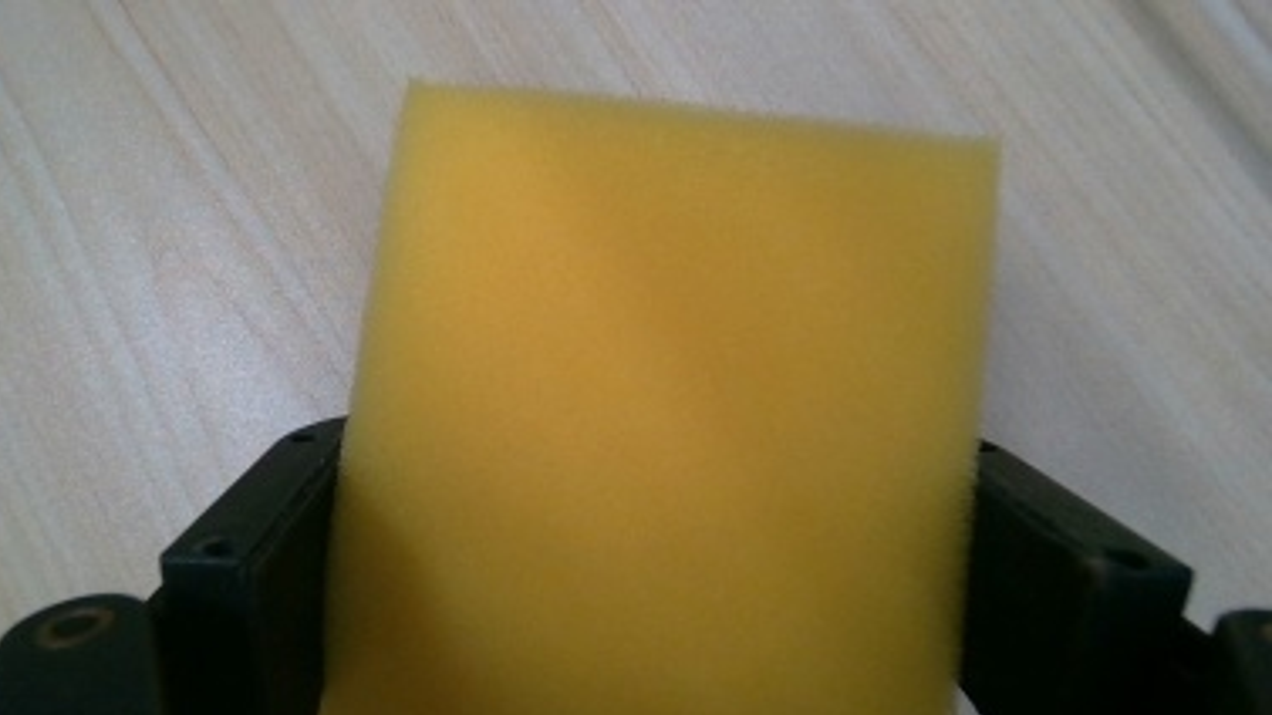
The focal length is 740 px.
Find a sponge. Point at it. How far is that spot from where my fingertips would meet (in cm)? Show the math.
Where the fingertips would meet: at (613, 447), depth ≈ 11.2 cm
Sponge: at (669, 440), depth ≈ 7.9 cm
Ahead = object depth - fingertip depth = 7.9 - 11.2 = -3.3 cm
Right of the fingertips ≈ 0.3 cm
Down from the fingertips ≈ -0.3 cm
Distance = √(ahead² + right² + down²) = √((-3.3)² + 0.3² + (-0.3)²) = 3.3 cm
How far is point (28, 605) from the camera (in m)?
0.117
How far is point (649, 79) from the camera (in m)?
0.117
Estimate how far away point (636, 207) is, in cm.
8.1
